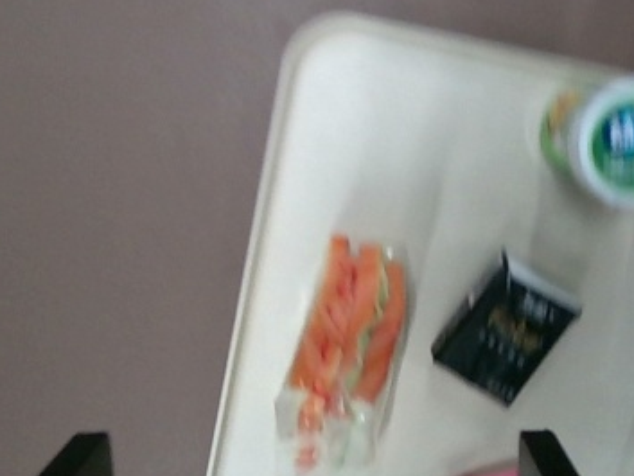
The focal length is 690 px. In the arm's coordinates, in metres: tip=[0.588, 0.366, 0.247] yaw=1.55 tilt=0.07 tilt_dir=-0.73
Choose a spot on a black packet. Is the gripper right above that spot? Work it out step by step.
Black packet: pixel (510, 320)
Where the gripper would land: (368, 217)
Offset right in the image ≈ 0.077 m
Offset up in the image ≈ -0.052 m
Image right, in the arm's axes = (cos(yaw), sin(yaw)) = (cos(1.55), sin(1.55)) = (0.021, 1.000)
Image up, in the arm's axes = (-sin(yaw), cos(yaw)) = (-1.000, 0.021)
Move = offset right * image right + offset up * image up = 0.077 * (0.021, 1.000) + (-0.052) * (-1.000, 0.021) = (0.054, 0.076) m
Target = tip + move = (0.588, 0.366) + (0.054, 0.076) = (0.642, 0.442) m
Distance to move = sqrt(0.054^2 + 0.076^2) = 0.093 m
Lined up (within 0.02 m)? 0.093 >= 0.02, so no
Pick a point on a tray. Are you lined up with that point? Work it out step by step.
Tray: pixel (403, 132)
Where the gripper would land: (368, 217)
Offset right in the image ≈ 0.020 m
Offset up in the image ≈ 0.049 m
Image right, in the arm's axes = (cos(yaw), sin(yaw)) = (cos(1.55), sin(1.55)) = (0.021, 1.000)
Image up, in the arm's axes = (-sin(yaw), cos(yaw)) = (-1.000, 0.021)
Move = offset right * image right + offset up * image up = 0.020 * (0.021, 1.000) + 0.049 * (-1.000, 0.021) = (-0.049, 0.021) m
Target = tip + move = (0.588, 0.366) + (-0.049, 0.021) = (0.539, 0.387) m
Distance to move = sqrt((-0.049)^2 + 0.021^2) = 0.053 m
Lined up (within 0.02 m)? 0.053 >= 0.02, so no
